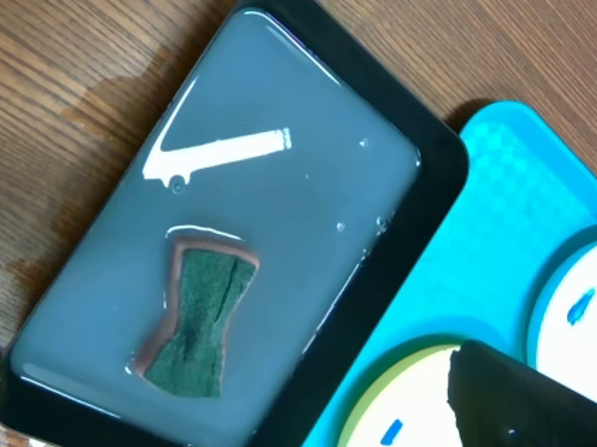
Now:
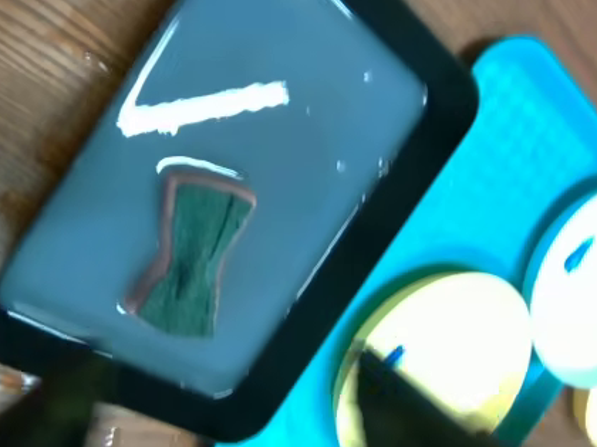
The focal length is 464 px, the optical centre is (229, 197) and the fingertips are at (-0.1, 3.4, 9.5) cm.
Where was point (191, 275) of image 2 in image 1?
[197, 337]
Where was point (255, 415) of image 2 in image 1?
out of view
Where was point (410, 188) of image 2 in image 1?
[407, 246]
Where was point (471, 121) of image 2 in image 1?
[464, 180]
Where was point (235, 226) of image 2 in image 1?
[239, 288]
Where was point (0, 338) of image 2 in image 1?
[13, 402]
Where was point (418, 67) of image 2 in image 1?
[410, 132]
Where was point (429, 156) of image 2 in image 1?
[426, 214]
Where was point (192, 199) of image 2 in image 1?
[198, 263]
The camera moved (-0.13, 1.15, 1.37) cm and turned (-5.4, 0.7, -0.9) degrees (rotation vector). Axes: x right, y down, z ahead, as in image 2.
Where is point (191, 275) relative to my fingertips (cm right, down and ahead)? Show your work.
Match in image 1: (197, 337)
Lens distortion: small, but the parallax is too slight for a reliable depth
Depth ~ 26.2 cm
Right of the camera = (x - centre x) * depth / focal length = (191 - 229) * 26.2 / 464 = -2.1 cm
Down from the camera = (y - centre y) * depth / focal length = (275 - 197) * 26.2 / 464 = 4.4 cm
Offset = (right, down, depth) - fingertips = (-2.1, 4.4, 26.2) - (-0.1, 3.4, 9.5) = (-2.0, 1.0, 16.7) cm
Would closing now pinch that exact spot? no
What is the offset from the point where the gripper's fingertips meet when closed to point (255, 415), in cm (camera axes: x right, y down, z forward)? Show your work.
Match in image 1: out of view, so can't triangulate
Depth ~ 29.7 cm
Right of the camera ~ 1.7 cm
Down from the camera ~ 14.1 cm
Offset = (right, down, depth) - fingertips = (1.7, 14.1, 29.7) - (-0.1, 3.4, 9.5) = (1.8, 10.7, 20.2) cm
Would closing now pinch that exact spot? no
